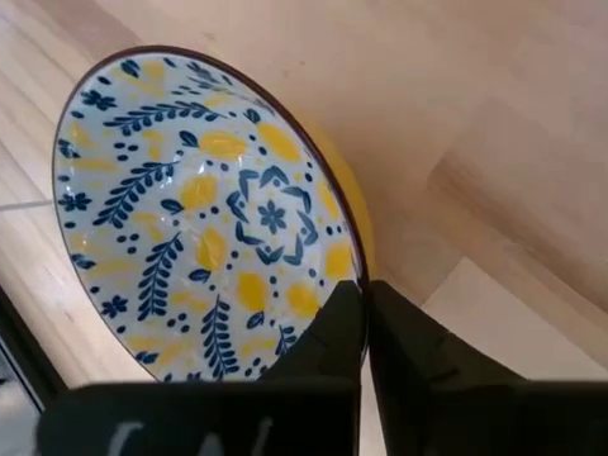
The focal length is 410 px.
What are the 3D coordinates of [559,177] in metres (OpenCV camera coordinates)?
(0.075, -0.015, 0.115)

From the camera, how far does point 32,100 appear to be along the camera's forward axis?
0.946 ft

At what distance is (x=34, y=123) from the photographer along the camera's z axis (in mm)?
293

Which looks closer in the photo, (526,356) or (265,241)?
(526,356)

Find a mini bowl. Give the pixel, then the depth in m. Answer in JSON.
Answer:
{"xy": [199, 217], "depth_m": 0.176}

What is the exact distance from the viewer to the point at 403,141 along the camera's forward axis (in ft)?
0.465

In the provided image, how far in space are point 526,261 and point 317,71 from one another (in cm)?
10.1

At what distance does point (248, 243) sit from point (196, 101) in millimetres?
59

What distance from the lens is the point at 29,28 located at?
27.4 centimetres

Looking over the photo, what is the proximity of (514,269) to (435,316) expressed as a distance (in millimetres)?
33

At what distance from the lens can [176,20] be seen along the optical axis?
19.6 cm

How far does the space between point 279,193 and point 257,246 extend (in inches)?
1.01

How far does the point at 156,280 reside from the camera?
173 mm

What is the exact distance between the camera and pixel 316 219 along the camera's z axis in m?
0.149

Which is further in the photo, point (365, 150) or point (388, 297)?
point (365, 150)

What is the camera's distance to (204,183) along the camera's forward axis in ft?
0.558

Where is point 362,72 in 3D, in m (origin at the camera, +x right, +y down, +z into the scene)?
(0.021, -0.056, 0.146)

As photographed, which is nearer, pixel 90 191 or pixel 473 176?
pixel 473 176
